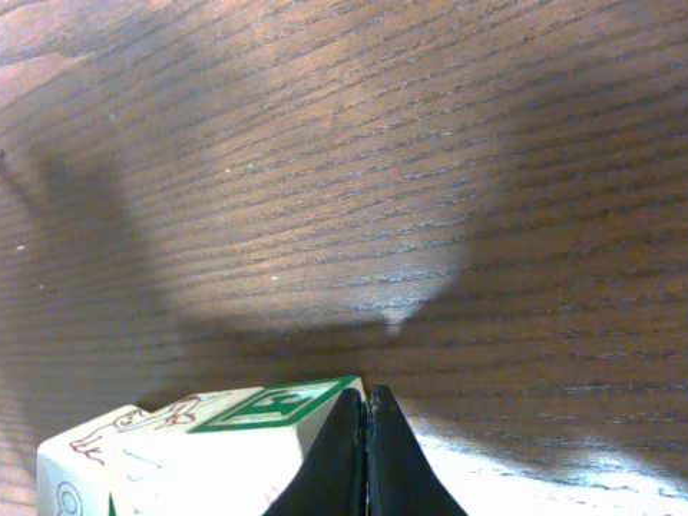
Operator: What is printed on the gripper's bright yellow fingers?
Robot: The gripper's fingers are not bright yellow; they are dark, and no print is visible on them.
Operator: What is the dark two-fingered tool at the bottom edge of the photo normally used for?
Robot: It is a gripper, which is normally used for grasping and moving objects.
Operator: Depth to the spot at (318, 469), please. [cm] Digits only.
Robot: 6.3
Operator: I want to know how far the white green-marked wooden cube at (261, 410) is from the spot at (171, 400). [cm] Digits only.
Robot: 5.4
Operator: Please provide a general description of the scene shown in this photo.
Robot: The photo shows a dark brown surface with a visible wood grain, a few small specks and some patches of reflected light. White blocks with green and reddish-brown printed markings sit at the lower left. The dark tips of a gripper extend into view from the bottom edge, next to the blocks.
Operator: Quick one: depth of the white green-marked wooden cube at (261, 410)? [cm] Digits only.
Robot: 10.1
